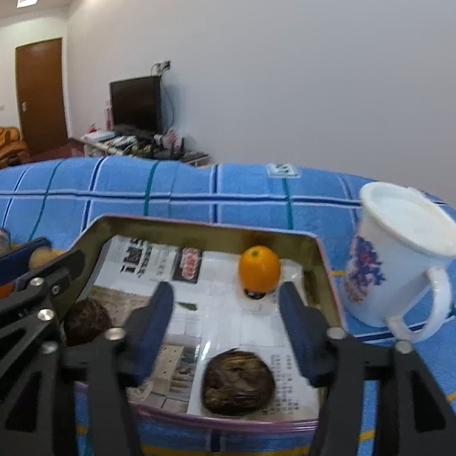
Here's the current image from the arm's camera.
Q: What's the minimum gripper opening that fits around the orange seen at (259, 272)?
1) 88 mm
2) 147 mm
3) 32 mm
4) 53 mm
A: 3
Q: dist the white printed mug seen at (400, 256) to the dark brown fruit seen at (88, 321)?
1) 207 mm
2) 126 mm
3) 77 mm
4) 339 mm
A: 1
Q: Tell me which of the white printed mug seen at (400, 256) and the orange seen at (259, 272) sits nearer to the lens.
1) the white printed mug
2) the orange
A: 1
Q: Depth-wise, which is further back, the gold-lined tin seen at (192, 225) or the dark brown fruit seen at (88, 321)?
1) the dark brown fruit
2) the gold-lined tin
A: 2
